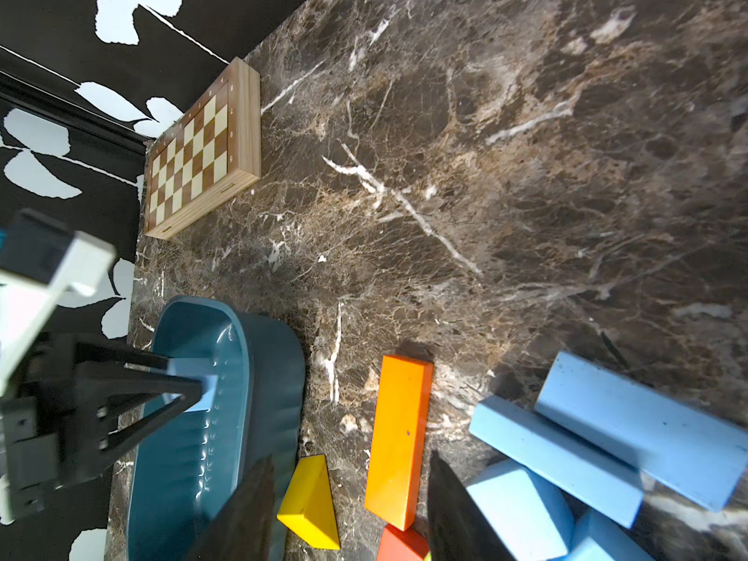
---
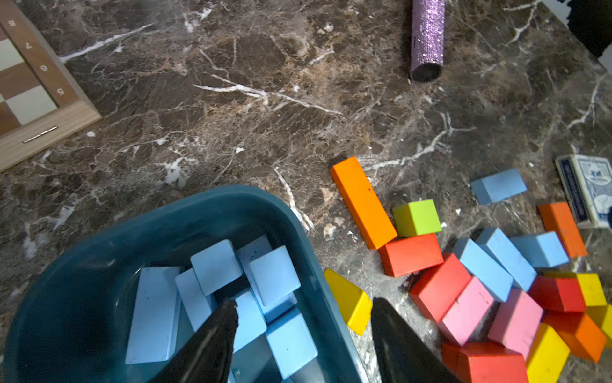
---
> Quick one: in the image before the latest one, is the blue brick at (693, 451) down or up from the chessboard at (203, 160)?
down
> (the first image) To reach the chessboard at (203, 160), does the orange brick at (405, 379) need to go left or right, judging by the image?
left
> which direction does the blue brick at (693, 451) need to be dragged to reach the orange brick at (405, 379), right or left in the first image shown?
left
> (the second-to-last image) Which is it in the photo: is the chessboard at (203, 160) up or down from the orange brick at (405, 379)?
up
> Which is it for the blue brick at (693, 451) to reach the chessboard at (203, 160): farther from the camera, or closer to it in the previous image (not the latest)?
farther
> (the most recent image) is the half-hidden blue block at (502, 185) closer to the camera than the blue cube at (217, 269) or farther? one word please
farther
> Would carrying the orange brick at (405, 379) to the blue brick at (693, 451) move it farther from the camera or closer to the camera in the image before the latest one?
closer
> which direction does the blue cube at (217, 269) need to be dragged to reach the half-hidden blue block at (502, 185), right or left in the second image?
right
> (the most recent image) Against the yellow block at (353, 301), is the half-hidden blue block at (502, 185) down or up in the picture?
up
